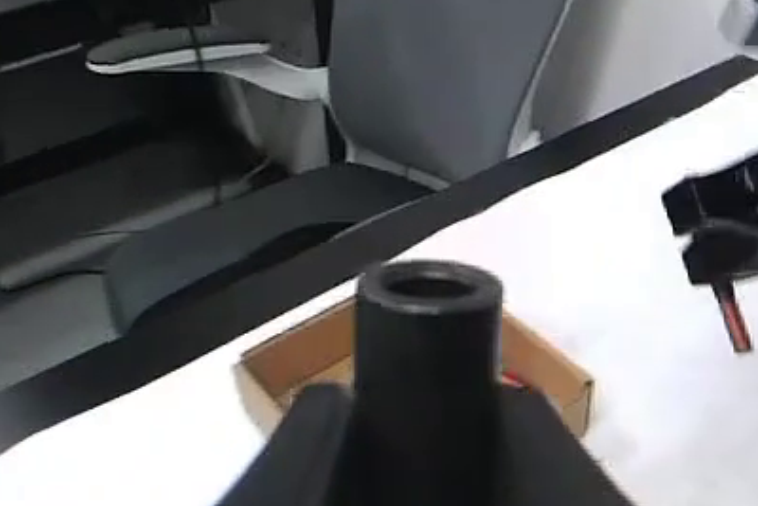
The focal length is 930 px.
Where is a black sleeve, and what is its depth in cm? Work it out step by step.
Location: (427, 406)
Edge pixels: (351, 411), (499, 418)
Size in pixels = sqrt((499 - 351)**2 + (418 - 411)**2) = 148 px
Actual size ~ 1.7 cm
Depth = focal length * actual size / size in pixels = 930 * 1.7 / 148 = 10.7 cm
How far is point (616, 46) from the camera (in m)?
1.115
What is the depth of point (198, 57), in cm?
127.6
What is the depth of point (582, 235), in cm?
71.7
